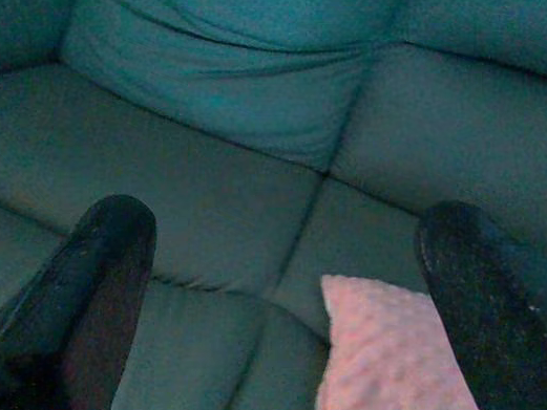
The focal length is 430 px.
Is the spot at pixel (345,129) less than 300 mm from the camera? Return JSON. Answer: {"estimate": false}
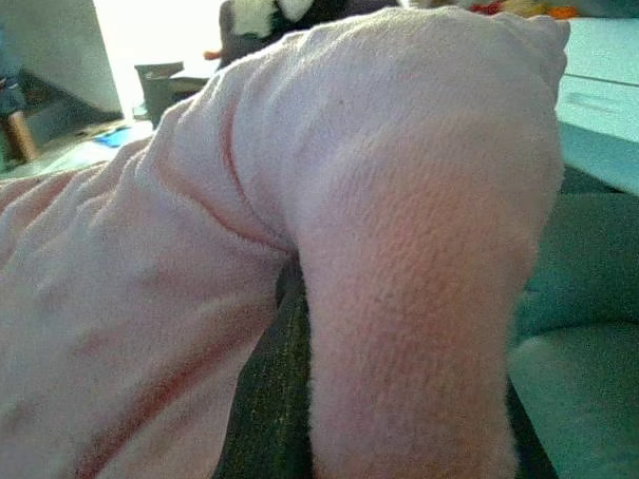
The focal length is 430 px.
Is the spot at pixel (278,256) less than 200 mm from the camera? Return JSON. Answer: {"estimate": true}
